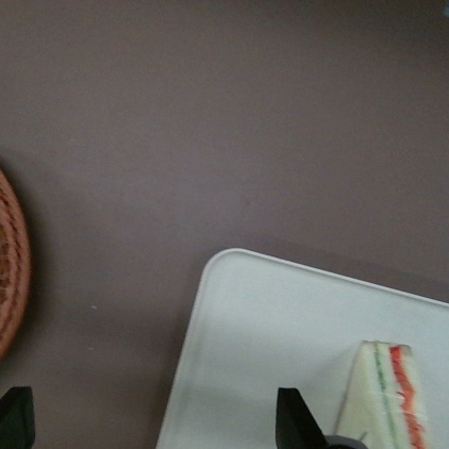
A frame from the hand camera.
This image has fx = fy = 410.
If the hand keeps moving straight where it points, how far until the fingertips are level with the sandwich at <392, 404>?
Roughly 0.160 m
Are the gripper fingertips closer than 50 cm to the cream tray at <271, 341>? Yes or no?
Yes
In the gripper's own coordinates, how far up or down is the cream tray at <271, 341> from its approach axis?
Down: 0.070 m
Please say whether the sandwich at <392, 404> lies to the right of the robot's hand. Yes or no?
Yes
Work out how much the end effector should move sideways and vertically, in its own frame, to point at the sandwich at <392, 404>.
Right: 0.180 m, then down: 0.094 m
